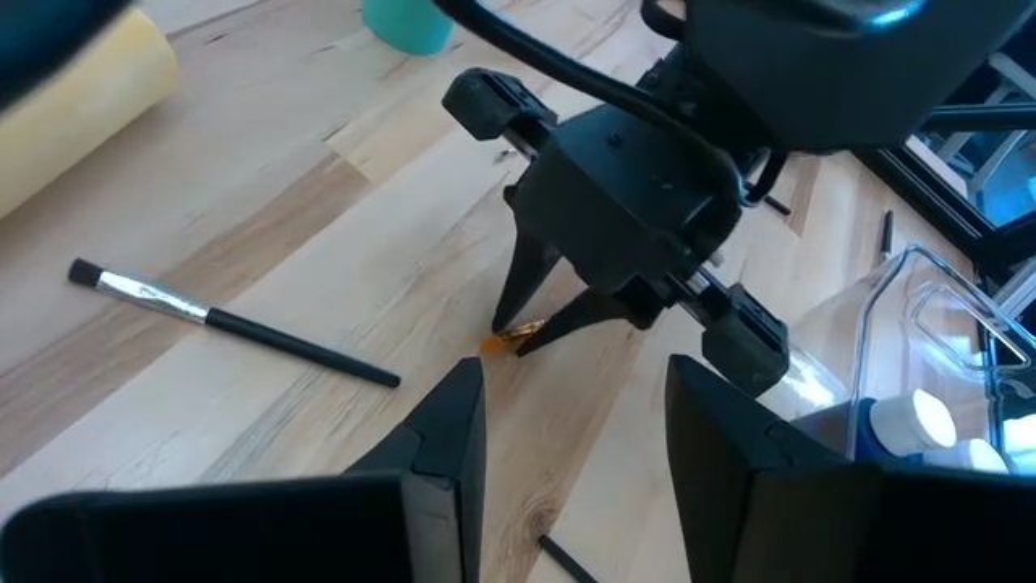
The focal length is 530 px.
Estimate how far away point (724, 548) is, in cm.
6.9
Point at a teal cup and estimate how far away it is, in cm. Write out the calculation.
Location: (397, 29)
Edges: (368, 27), (452, 27)
Span in the image = 452 - 368 = 84 px
True span ≈ 5.4 cm
Distance from the camera = focal length * true span / span in the image = 530 * 5.4 / 84 = 34.1 cm
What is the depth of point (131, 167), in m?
0.231
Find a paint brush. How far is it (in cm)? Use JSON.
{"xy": [120, 285], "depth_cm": 20.7}
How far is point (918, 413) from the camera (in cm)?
23.6
